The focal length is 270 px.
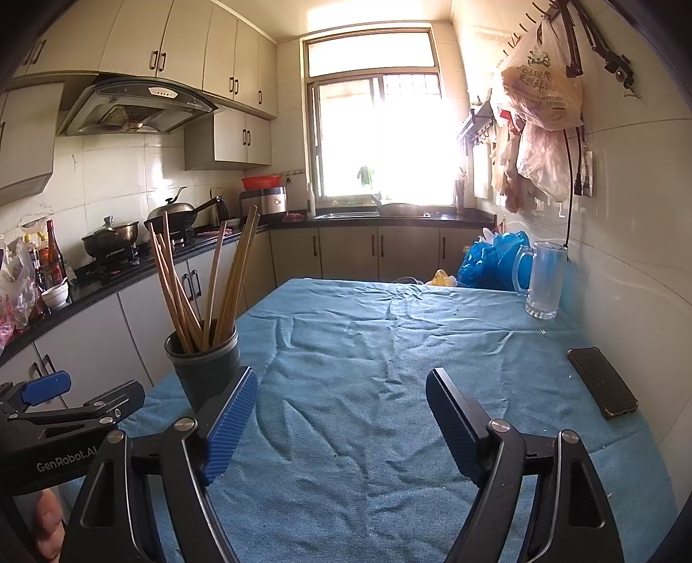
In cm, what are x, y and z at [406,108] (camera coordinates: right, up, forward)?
(53.7, 156.6, 172.1)

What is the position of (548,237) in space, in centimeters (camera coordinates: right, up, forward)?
(71.8, 21.2, 69.5)

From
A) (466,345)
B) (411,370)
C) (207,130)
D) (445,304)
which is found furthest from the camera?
(207,130)

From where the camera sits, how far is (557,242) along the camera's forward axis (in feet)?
2.057

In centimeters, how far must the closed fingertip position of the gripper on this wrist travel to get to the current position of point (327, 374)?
22.9

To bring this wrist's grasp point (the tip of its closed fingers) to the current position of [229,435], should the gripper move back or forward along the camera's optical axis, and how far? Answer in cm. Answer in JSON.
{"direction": "back", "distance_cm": 4.9}

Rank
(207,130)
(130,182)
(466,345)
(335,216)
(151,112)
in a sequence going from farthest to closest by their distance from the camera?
(335,216)
(207,130)
(130,182)
(151,112)
(466,345)

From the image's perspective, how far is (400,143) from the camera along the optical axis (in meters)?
1.842

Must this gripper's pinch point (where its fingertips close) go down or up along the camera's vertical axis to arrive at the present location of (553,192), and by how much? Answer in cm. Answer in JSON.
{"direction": "up", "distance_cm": 33.9}

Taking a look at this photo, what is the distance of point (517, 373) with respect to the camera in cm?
30.7

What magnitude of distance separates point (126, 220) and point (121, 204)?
0.341 ft

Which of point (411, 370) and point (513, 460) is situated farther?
point (411, 370)

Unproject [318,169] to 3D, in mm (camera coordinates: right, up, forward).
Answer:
(-187, 1103, 2081)

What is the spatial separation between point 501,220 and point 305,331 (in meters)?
1.288

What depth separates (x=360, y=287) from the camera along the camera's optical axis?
0.650 meters

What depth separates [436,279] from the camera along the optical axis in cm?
92.1

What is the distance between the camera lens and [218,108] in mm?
1112

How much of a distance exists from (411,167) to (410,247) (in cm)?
83.9

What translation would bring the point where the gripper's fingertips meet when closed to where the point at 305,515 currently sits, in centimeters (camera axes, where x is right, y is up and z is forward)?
(-3.1, -14.2, 3.5)

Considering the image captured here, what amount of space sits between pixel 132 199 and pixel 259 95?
1.253 m

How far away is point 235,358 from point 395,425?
0.602 ft

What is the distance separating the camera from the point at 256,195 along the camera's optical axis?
1610 mm

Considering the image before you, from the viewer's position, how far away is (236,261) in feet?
0.877

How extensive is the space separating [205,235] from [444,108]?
196.0cm

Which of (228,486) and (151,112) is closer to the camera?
(228,486)

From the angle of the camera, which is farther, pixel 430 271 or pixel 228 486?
pixel 430 271

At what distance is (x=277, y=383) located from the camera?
0.329 meters
